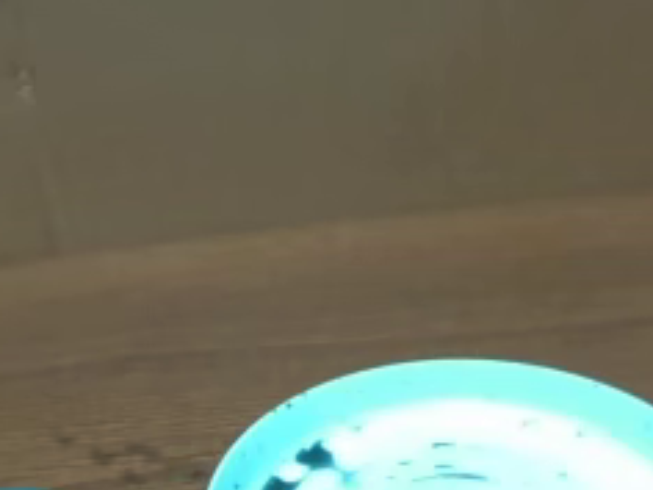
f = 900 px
range to the spot at pixel [275, 286] = 54.7 centimeters
range to the spot at pixel [585, 195] = 61.9 centimeters
range to the spot at pixel [643, 245] = 54.9 centimeters
range to the spot at pixel [480, 87] = 60.2 centimeters
range to the spot at pixel [81, 369] = 47.9 centimeters
range to the spot at pixel [280, 422] = 37.6 centimeters
Euclidean the spot at pixel [380, 405]–the spot at pixel [275, 286] = 17.0 centimeters
estimated depth of the spot at pixel [380, 405] = 39.3 centimeters
